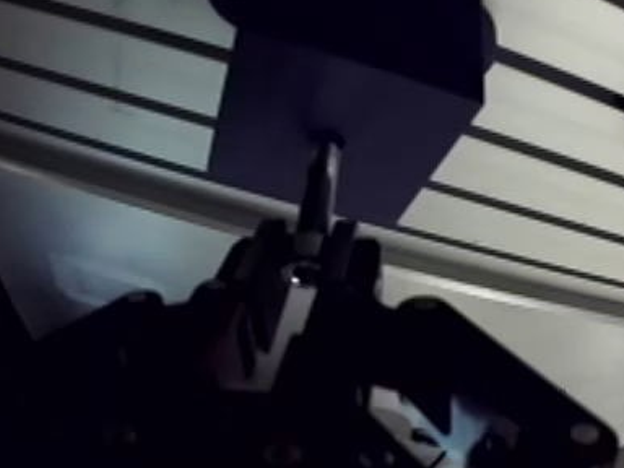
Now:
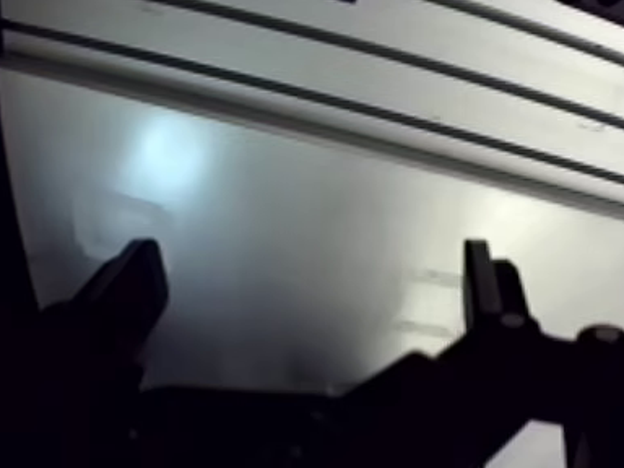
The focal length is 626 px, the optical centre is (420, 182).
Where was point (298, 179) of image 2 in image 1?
hidden
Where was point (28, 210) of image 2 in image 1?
[2, 258]
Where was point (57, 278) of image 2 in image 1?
[39, 307]
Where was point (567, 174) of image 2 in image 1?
[609, 289]
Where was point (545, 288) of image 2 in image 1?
[560, 365]
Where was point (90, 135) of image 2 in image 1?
[62, 216]
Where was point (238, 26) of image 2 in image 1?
hidden
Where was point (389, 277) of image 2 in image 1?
hidden
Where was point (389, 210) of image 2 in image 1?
hidden
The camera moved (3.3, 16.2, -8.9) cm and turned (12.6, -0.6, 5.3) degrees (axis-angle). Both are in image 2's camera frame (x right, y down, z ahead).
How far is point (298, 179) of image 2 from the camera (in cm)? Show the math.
Match in image 1: hidden, so can't triangulate
Depth by eye: about 47.8 cm
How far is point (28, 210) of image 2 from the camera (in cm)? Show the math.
Match in image 1: (2, 258)
Lens distortion: too large to triangulate
Depth by eye: about 49.6 cm
